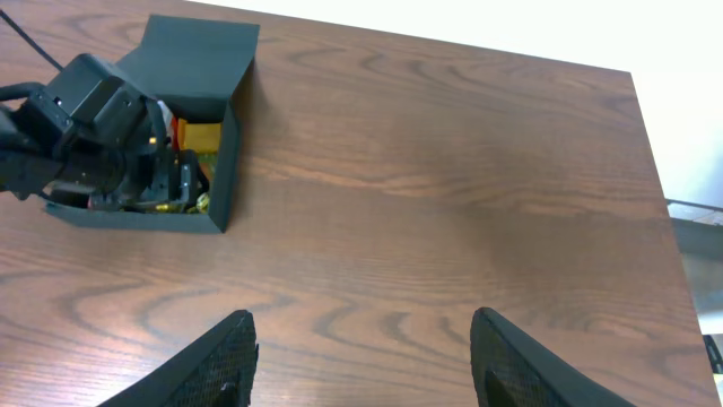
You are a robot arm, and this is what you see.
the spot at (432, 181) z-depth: 0.602 m
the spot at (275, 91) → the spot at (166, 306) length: 0.383 m
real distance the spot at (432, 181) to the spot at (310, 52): 0.332 m
